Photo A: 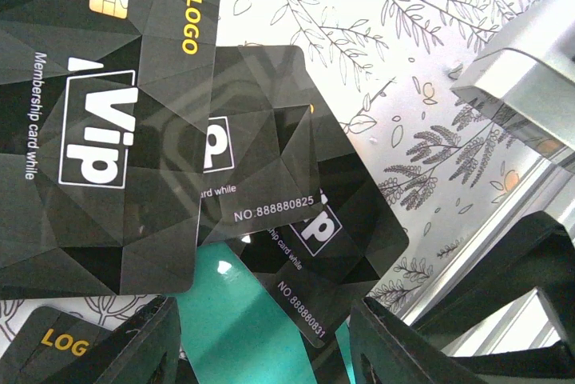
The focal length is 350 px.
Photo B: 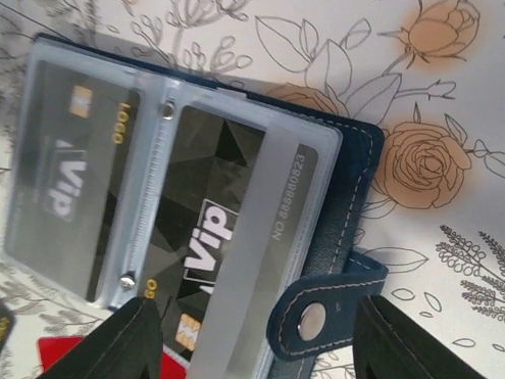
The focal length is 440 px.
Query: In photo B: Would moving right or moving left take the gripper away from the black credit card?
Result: right
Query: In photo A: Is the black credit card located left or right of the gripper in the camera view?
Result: left
